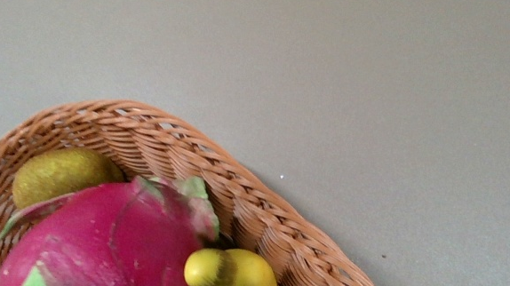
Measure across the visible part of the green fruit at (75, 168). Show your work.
Real size ≈ 6.1 cm
Edge pixels: (12, 185), (110, 159)
Size in the image = √((110 − 12)² + (185 − 159)²) = 101 px
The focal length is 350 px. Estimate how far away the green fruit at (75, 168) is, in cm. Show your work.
Distance = focal length × real size ÷ size in the image = 350 × 6.1 ÷ 101 = 21.1 cm
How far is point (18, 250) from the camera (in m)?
0.157
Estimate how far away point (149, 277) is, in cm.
15.3
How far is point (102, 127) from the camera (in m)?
0.221
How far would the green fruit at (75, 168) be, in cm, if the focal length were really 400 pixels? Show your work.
Distance = focal length × real size ÷ size in the image = 400 × 6.1 ÷ 101 = 24.2 cm
